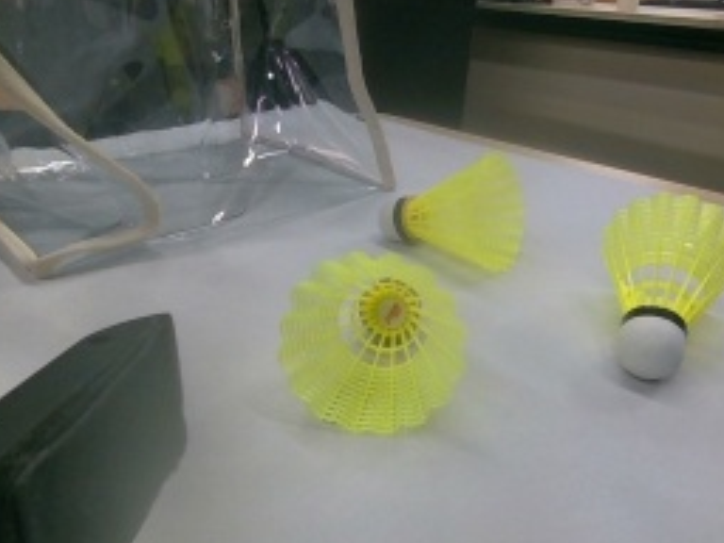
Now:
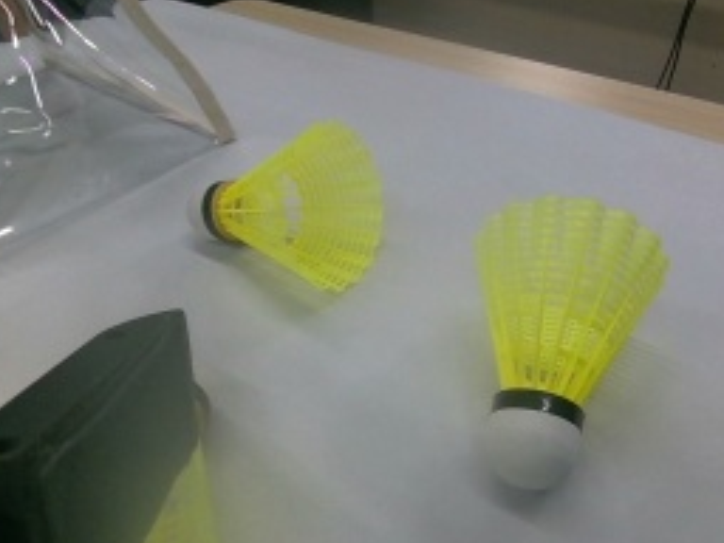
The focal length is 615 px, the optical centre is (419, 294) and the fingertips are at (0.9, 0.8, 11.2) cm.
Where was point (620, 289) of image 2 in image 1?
[713, 254]
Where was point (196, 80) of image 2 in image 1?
[380, 141]
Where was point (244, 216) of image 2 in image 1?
[424, 220]
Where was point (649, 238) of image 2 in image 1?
out of view
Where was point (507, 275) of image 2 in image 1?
[632, 244]
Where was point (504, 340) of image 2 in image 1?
[630, 283]
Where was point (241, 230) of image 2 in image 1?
[421, 230]
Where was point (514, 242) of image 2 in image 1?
[638, 222]
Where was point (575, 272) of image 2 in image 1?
[682, 239]
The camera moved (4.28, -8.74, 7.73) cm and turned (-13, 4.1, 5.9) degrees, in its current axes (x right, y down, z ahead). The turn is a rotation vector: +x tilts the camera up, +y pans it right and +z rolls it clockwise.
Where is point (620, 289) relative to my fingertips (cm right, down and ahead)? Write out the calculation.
Match in image 1: (713, 254)
Lens distortion: small
With the camera's turn undone = (713, 254) rotated by (13, -4.1, -5.9) degrees = (660, 84)
Parallax in y = 84 - 289 = -205 px
Pixels from centre = 84 - 294 = -210 px
Depth = (focal length · move down - pixels from centre · move ahead) / parallax = (615 · (-8.74) - (-210) · 7.73) / (-205) = (-5375.1 - (-1623.3)) / (-205) = -3751.8 / (-205) = 18.3 cm
Right of the camera = (x - centre x) · depth / focal length = (620 - 419) · 18.3 / 615 = 6.0 cm
Down from the camera = (y - centre y) · depth / focal length = (289 - 294) · 18.3 / 615 = -0.1 cm
Offset = (right, down, depth) - fingertips = (6.0, -0.1, 18.3) - (0.9, 0.8, 11.2) = (5.1, -0.9, 7.1) cm
Between the fingers? no
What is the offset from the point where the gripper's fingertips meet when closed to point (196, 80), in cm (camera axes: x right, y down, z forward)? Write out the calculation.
Match in image 1: (380, 141)
Lens distortion: small
With the camera's turn undone = (380, 141) rotated by (13, -4.1, -5.9) degrees = (305, -13)
Parallax in x = 305 - 196 = 109 px
Pixels from centre = 305 - 419 = -114 px
Depth = (focal length · move right - pixels from centre · move ahead) / parallax = (615 · 4.28 - (-114) · 7.73) / 109 = (2632.2 - (-881.22)) / 109 = 3513.42 / 109 = 32.2 cm
Right of the camera = (x - centre x) · depth / focal length = (196 - 419) · 32.2 / 615 = -11.7 cm
Down from the camera = (y - centre y) · depth / focal length = (80 - 294) · 32.2 / 615 = -11.2 cm
Offset = (right, down, depth) - fingertips = (-11.7, -11.2, 32.2) - (0.9, 0.8, 11.2) = (-12.6, -12.0, 21.0) cm
Between the fingers? no
